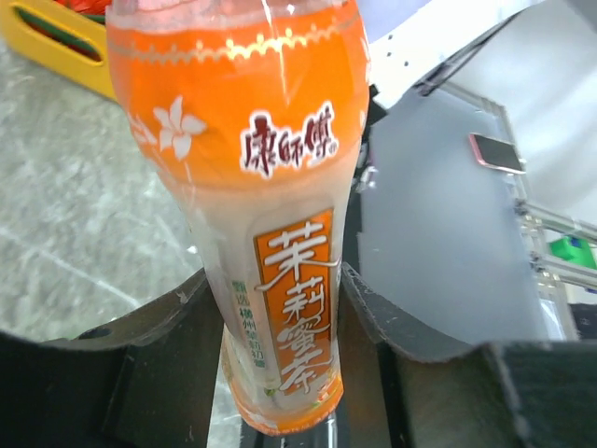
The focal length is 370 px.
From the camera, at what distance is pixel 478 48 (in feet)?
2.150

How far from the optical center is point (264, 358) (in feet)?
0.407

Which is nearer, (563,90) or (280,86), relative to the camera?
(280,86)

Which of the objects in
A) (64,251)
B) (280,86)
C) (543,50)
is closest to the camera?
(280,86)

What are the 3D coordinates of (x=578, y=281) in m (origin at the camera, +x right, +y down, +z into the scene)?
(0.563, 0.110, 0.722)

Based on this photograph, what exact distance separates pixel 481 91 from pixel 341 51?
0.972 metres

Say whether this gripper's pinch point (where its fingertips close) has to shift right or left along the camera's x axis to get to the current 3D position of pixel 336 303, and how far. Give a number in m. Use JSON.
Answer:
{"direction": "right", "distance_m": 0.018}

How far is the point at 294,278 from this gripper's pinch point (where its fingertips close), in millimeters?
51

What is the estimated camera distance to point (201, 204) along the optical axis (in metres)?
0.078

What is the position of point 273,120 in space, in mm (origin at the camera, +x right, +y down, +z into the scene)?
(-4, -19, 65)

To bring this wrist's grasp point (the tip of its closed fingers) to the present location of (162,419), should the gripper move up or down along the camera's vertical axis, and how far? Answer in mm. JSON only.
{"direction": "down", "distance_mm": 23}

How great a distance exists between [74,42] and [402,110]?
0.540 metres

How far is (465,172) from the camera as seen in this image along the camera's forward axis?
70.3 centimetres

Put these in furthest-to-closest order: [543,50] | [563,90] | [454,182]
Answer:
[563,90]
[543,50]
[454,182]

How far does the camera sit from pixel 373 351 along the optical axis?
0.072 metres

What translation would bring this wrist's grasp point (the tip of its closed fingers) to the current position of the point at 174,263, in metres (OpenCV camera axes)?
(-0.125, 0.022, 0.241)

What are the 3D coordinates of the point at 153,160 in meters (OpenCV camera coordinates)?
(-0.030, -0.014, 0.075)

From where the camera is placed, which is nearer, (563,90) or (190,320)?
(190,320)

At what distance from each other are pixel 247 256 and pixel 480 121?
2.876 ft

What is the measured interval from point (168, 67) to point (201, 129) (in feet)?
0.038

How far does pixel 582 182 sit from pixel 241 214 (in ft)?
4.317

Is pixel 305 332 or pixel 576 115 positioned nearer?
pixel 305 332

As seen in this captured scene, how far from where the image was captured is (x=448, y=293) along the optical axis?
548 mm

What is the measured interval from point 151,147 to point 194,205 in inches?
0.58

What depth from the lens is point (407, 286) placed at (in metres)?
0.517

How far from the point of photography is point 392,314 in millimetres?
91

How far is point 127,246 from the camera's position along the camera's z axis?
37.6 cm
